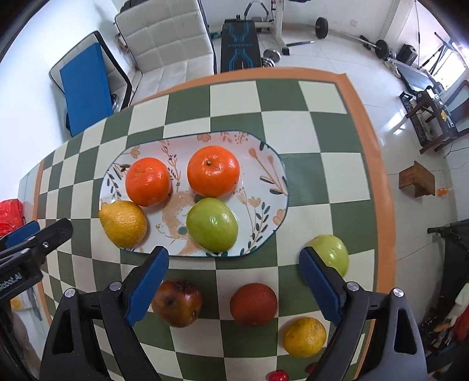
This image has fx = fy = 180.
To push the yellow fruit seen at (305, 338) off the farther of the photo's left and right edges, which side of it do I poke, left or right? right
If the lemon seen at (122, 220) is handed over to where the yellow fruit seen at (305, 338) sits, which way does it travel in the image, right or left? right
Ranking the objects by how close they appear to the image's bottom edge, closest first, does the lemon rank above the yellow fruit seen at (305, 338)? no
Suppose the lemon gets towed away from the green apple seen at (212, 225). Which side of the lemon is at the back, right or left? right
